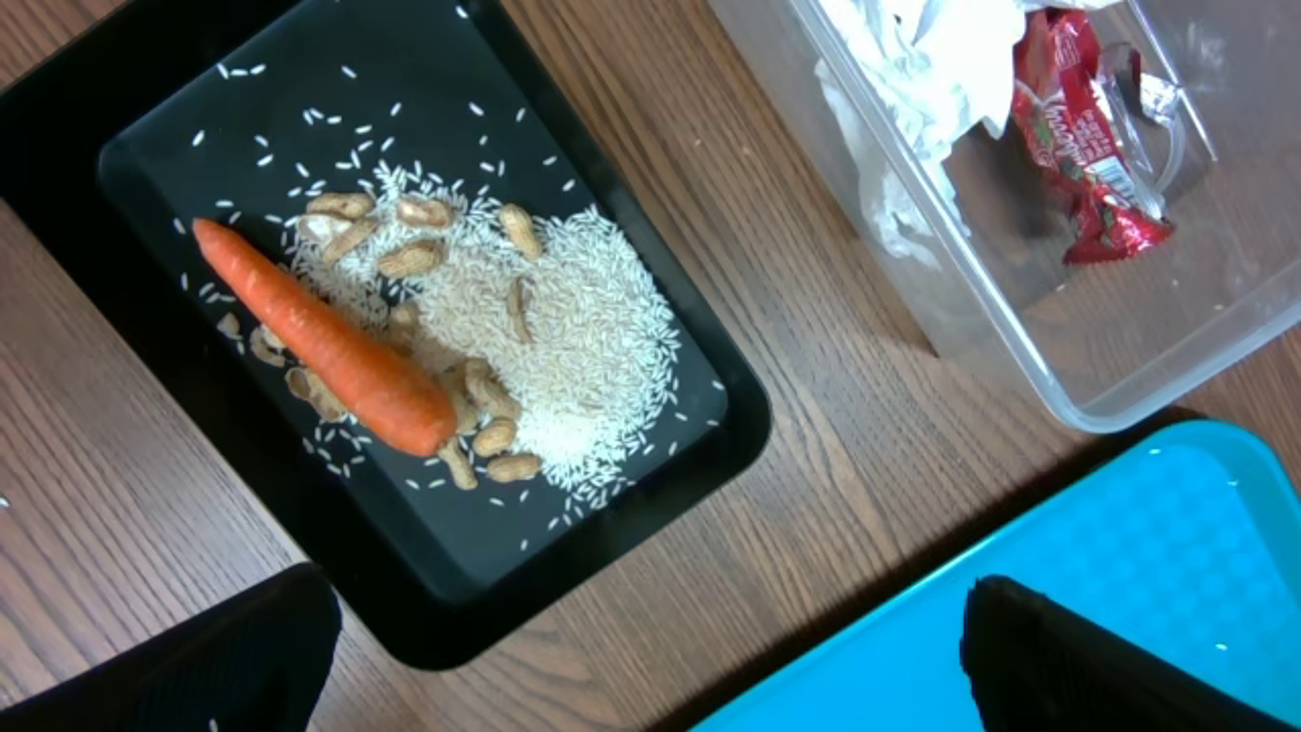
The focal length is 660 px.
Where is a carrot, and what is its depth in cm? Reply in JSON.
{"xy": [377, 383], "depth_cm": 26.2}
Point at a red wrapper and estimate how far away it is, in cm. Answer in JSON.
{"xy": [1060, 104], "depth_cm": 25.3}
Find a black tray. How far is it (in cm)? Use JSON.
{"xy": [436, 602], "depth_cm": 30.6}
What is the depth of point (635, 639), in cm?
31.9
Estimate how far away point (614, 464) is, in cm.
30.2
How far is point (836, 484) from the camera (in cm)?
31.6
